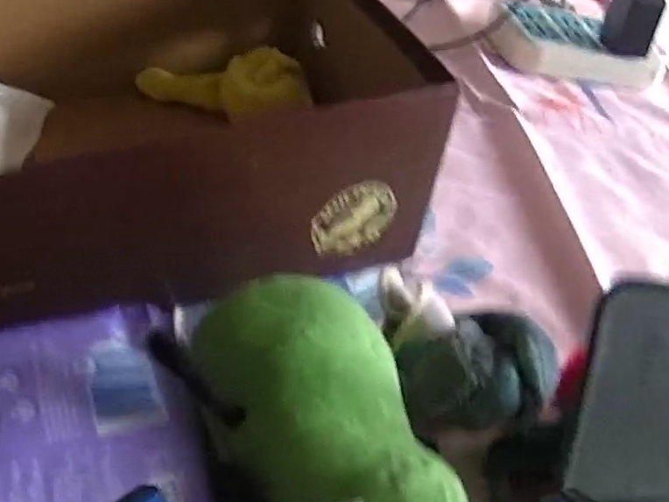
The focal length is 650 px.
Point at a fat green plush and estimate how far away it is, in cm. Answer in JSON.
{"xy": [334, 421], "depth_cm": 20.2}
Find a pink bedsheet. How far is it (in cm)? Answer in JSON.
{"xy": [651, 209], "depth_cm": 44.5}
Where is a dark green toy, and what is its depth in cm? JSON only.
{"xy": [475, 368], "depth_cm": 26.5}
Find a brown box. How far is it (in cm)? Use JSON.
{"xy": [97, 209], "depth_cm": 22.5}
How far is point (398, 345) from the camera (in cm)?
27.8
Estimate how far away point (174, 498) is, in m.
0.19
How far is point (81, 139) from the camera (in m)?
0.37
